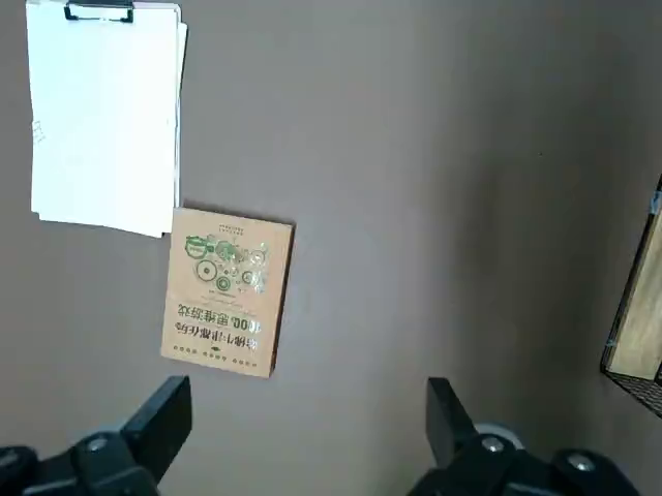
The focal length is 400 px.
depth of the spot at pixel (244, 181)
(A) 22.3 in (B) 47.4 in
(A) 22.3 in
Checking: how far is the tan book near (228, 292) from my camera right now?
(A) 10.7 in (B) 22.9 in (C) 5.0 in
(B) 22.9 in
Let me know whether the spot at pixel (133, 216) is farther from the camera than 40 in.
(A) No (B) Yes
(A) No
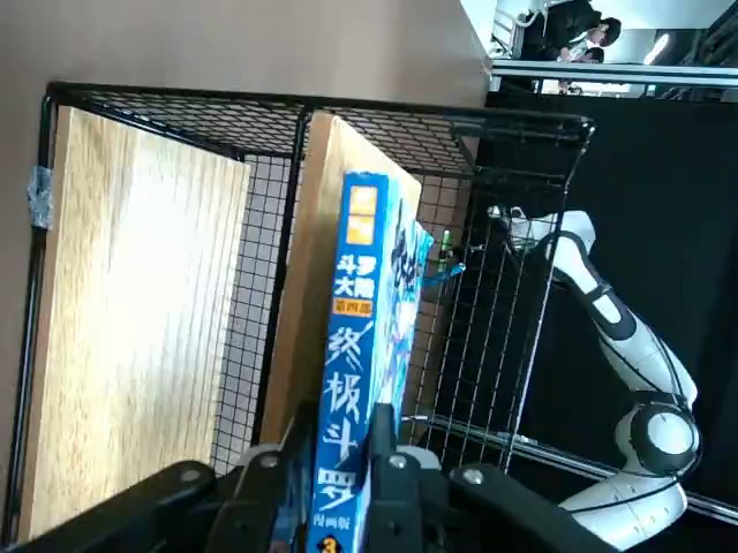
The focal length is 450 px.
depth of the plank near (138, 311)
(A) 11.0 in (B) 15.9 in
(A) 11.0 in
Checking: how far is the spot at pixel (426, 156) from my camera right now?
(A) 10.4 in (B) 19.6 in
(A) 10.4 in
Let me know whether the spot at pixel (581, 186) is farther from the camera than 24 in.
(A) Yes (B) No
(A) Yes
